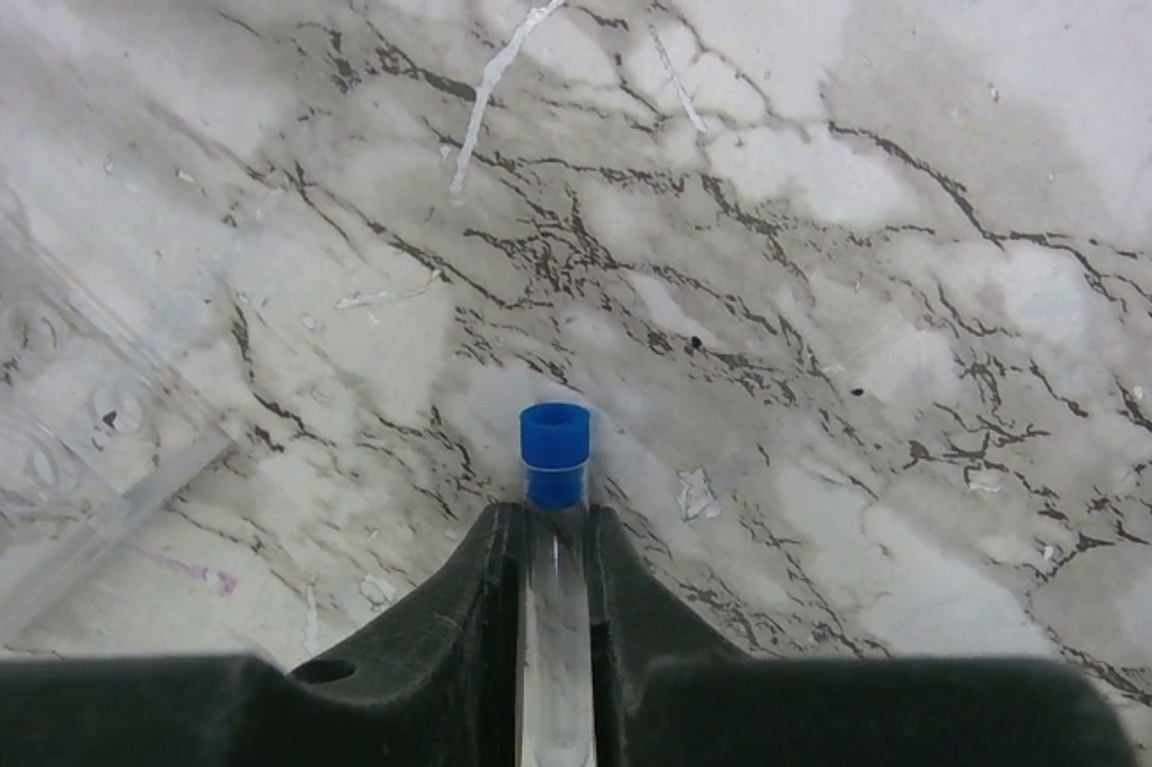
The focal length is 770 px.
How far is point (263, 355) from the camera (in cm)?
14.1
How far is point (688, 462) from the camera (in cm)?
14.7
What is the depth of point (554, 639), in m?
0.161
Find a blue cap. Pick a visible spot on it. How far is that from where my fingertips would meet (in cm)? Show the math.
Where the fingertips would meet: at (557, 521), depth: about 14.9 cm
Blue cap: at (551, 420), depth: about 14.1 cm
Ahead = object depth - fingertip depth = 14.1 - 14.9 = -0.8 cm
Right of the fingertips: about -0.1 cm
Down from the fingertips: about -2.0 cm
Distance = sqrt(ahead^2 + right^2 + down^2) = sqrt((-0.8)^2 + (-0.1)^2 + (-2.0)^2) = 2.2 cm
